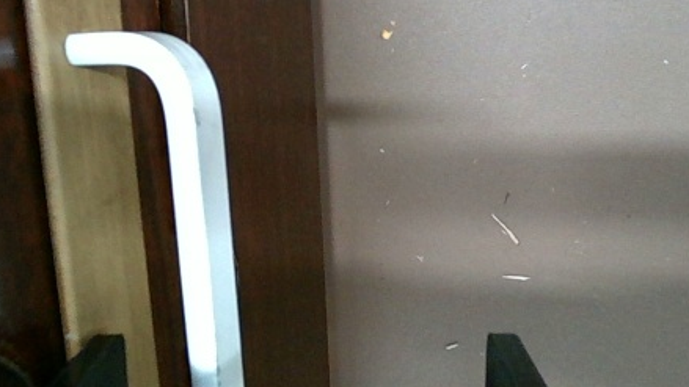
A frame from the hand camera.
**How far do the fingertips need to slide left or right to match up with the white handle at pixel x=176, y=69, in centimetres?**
left by 2.6cm

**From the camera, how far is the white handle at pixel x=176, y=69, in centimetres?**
about 13.1cm

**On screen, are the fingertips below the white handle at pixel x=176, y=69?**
yes

